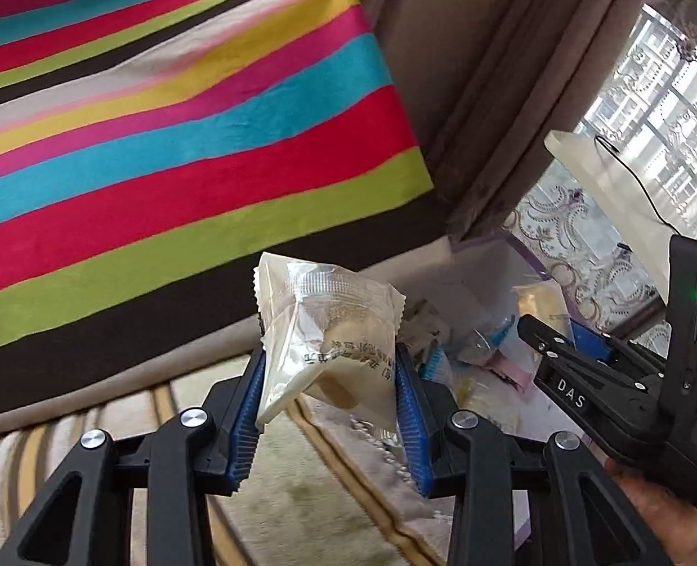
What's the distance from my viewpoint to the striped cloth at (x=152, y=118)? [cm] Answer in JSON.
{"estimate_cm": 27.9}
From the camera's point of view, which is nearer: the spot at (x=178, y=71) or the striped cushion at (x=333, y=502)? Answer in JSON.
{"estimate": "striped cushion at (x=333, y=502)"}
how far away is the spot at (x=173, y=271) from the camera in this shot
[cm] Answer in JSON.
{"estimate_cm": 20.8}
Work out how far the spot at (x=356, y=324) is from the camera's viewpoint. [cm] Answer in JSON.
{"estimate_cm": 10.3}
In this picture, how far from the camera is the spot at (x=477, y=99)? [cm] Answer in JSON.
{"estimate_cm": 75.1}
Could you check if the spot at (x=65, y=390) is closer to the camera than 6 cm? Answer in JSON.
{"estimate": false}
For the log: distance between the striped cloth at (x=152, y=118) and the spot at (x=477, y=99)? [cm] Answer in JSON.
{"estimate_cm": 76.9}
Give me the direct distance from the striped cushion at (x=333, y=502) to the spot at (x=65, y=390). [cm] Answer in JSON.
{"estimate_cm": 15.8}
